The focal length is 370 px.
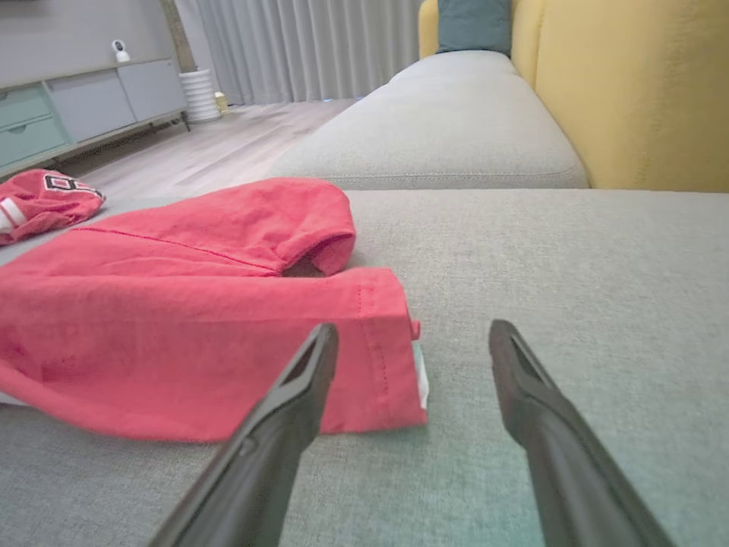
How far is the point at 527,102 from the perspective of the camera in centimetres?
88.9

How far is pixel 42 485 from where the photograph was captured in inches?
6.79

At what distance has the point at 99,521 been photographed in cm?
15.4

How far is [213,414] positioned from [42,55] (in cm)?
314.2

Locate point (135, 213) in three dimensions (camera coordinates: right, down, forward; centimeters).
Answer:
(-14.9, -3.9, 26.4)

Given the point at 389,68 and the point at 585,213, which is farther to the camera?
the point at 389,68

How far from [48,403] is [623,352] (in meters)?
0.282

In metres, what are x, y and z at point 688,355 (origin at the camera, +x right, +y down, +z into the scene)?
(0.159, 0.040, 0.163)

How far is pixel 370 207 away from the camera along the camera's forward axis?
1.212 feet

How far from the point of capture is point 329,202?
0.257 metres

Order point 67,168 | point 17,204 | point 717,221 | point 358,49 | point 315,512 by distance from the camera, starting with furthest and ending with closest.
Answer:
point 358,49, point 67,168, point 17,204, point 717,221, point 315,512

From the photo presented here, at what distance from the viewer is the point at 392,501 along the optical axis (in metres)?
0.137

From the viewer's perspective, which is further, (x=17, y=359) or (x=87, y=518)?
(x=17, y=359)

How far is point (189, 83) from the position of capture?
316.2cm

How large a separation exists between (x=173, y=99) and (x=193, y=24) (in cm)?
112.0

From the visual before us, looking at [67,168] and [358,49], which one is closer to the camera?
[67,168]

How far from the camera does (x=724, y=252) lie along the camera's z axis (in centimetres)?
22.9

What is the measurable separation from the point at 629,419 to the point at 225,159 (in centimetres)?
234.2

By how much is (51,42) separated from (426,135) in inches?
113.07

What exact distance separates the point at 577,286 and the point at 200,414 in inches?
8.58

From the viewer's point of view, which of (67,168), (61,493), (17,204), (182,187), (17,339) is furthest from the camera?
(67,168)

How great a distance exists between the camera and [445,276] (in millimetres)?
244

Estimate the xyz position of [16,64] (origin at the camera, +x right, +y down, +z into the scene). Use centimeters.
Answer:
(-191.7, -114.9, 225.2)
